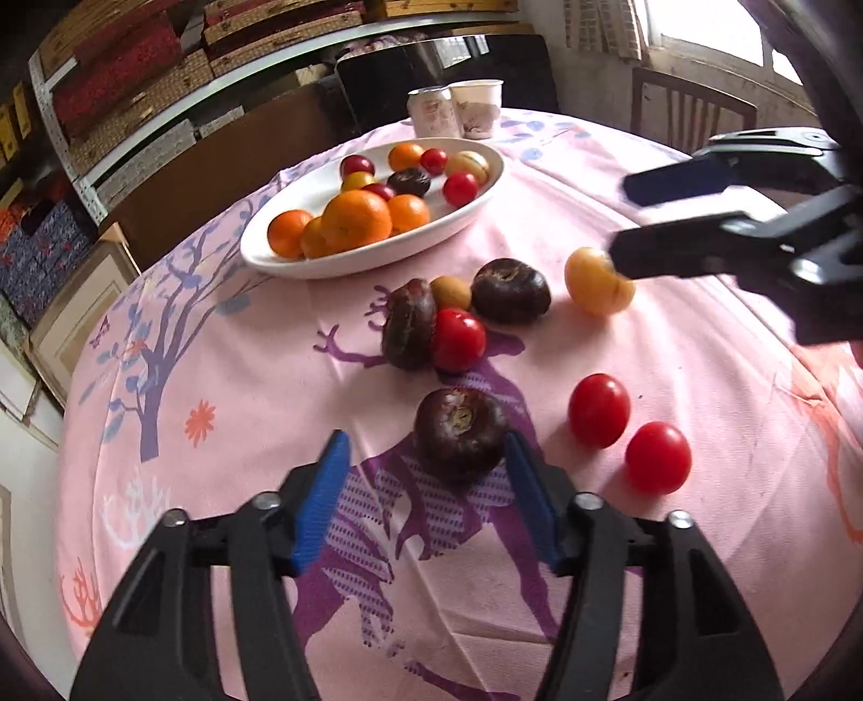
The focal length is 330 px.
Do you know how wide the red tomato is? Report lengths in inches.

around 1.0 in

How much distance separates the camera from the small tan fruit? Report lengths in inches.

around 6.6 in

